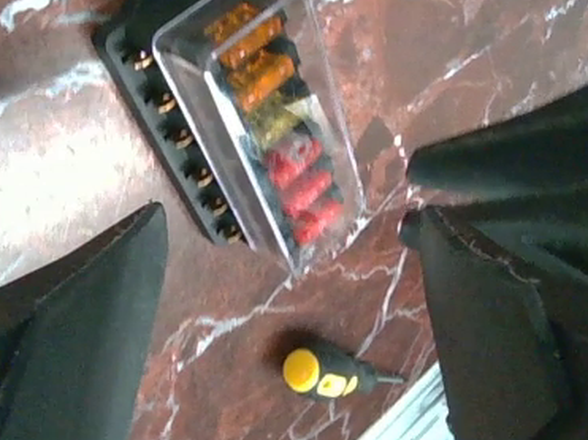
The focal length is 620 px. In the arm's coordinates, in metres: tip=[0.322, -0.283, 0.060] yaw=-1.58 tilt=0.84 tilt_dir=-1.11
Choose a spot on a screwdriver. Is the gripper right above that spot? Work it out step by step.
Screwdriver: at (319, 371)
Where the gripper would land: (147, 132)
Offset right in the picture ≈ 0.056 m
Offset up in the picture ≈ -0.139 m
Picture right, in the arm's axes = (cos(yaw), sin(yaw)) = (cos(-1.58), sin(-1.58)) = (-0.009, -1.000)
Picture up, in the arm's axes = (-sin(yaw), cos(yaw)) = (1.000, -0.009)
Move = offset right × picture right + offset up × picture up = 0.056 × (-0.009, -1.000) + (-0.139) × (1.000, -0.009) = (-0.140, -0.055) m
Target = tip + move = (0.322, -0.283) + (-0.140, -0.055) = (0.182, -0.338) m
Distance to move = √((-0.140)² + (-0.055)²) = 0.150 m
Lined up (within 0.02 m)? 0.150 ≥ 0.02, so no
